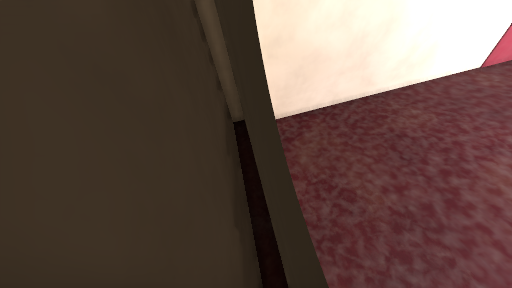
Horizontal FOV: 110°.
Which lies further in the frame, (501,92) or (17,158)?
(501,92)

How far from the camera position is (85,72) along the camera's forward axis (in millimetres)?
125

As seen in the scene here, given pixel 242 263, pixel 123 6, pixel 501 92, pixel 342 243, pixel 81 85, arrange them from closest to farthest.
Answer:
1. pixel 81 85
2. pixel 123 6
3. pixel 242 263
4. pixel 342 243
5. pixel 501 92

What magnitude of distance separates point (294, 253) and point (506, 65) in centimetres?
256.4

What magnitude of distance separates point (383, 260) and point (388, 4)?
1.337 m

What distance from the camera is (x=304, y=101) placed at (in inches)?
55.30

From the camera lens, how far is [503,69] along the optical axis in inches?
57.05

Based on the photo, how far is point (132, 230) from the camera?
13.0cm

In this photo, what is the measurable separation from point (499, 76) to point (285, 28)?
174.2 cm

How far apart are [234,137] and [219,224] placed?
935mm

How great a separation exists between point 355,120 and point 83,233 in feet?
4.852

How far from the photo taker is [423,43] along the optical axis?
4.159ft

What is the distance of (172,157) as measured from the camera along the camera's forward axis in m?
0.224

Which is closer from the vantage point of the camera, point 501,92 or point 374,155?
point 374,155

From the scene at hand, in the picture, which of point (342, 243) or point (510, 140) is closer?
point (342, 243)

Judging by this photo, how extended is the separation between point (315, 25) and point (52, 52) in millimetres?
1228

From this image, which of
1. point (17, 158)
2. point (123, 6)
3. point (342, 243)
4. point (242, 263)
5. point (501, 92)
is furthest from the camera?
point (501, 92)

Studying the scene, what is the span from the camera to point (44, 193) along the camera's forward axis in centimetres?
8.3

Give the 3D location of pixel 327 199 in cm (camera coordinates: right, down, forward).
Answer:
(37.1, 28.8, 94.8)

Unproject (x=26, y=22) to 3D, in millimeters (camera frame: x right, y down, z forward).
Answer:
(-119, -63, 95)

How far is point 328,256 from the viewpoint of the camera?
2.548 feet

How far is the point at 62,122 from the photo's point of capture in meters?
0.100

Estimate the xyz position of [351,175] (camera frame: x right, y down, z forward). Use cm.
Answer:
(53.3, 17.6, 102.1)
